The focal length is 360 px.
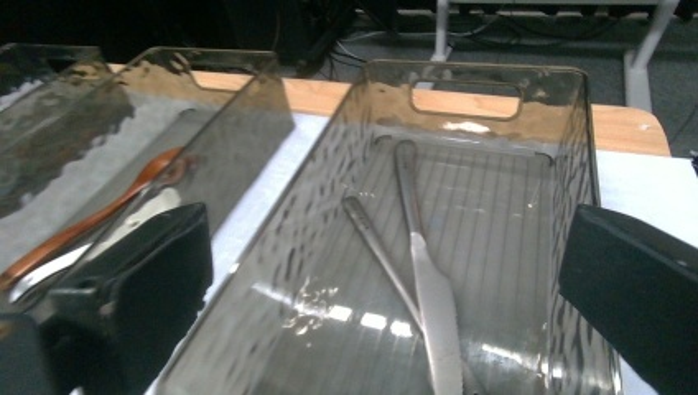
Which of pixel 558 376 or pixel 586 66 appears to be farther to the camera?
pixel 586 66

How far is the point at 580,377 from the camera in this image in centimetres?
14.2

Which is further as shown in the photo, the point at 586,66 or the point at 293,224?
the point at 586,66

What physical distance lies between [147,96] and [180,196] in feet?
0.63

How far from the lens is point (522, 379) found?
18.5 cm

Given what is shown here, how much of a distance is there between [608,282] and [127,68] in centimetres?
40.7

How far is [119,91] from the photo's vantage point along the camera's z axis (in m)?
0.34

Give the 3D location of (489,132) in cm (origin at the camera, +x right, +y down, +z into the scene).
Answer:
(11.9, -5.4, 30.0)

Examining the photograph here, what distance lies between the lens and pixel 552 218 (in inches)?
9.72

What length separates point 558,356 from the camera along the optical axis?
0.17 meters

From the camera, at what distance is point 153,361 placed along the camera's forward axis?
64mm

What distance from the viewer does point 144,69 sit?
1.182 ft

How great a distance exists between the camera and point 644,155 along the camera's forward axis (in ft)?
0.91

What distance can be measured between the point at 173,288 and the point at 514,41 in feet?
6.20

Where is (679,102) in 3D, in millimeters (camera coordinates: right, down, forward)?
(1115, -317, 1199)

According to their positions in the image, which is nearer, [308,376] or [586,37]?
[308,376]

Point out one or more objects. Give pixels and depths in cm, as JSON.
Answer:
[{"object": "metal knife", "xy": [428, 272], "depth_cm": 23.3}]

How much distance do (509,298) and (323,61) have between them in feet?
5.68
